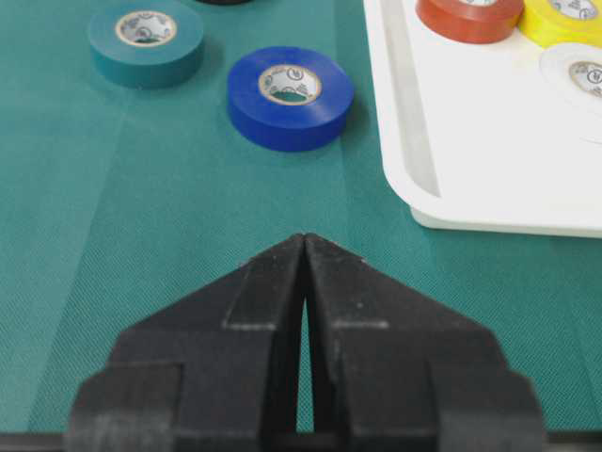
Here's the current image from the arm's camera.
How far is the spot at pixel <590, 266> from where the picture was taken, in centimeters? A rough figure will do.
32 cm
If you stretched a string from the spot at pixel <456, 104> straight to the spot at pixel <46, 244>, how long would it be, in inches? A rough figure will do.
10 in
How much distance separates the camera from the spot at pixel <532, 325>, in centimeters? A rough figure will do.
29 cm
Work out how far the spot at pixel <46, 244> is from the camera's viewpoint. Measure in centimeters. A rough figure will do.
29 cm
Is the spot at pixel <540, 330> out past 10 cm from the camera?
yep
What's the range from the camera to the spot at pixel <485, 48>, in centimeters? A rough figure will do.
42 cm
